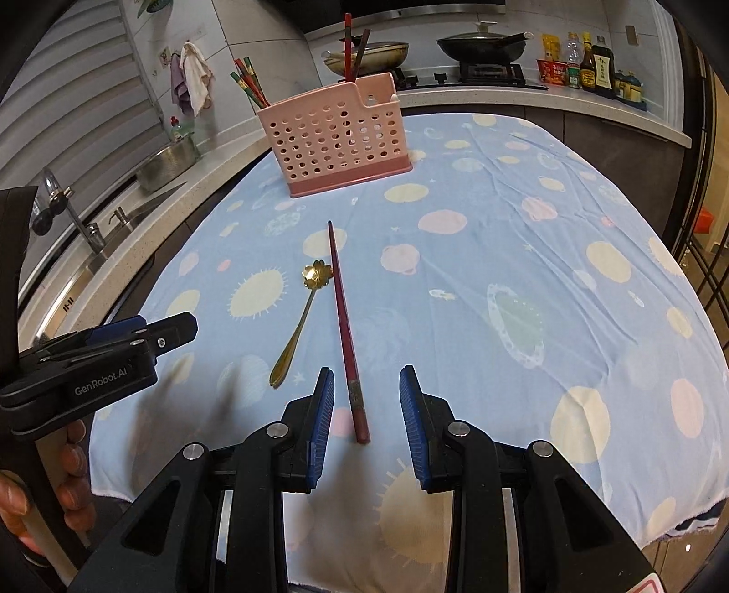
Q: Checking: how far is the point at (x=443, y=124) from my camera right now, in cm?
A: 48.0 centimeters, roughly.
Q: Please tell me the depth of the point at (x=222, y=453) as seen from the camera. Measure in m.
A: 0.070 meters, roughly.
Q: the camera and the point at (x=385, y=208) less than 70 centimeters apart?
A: Yes
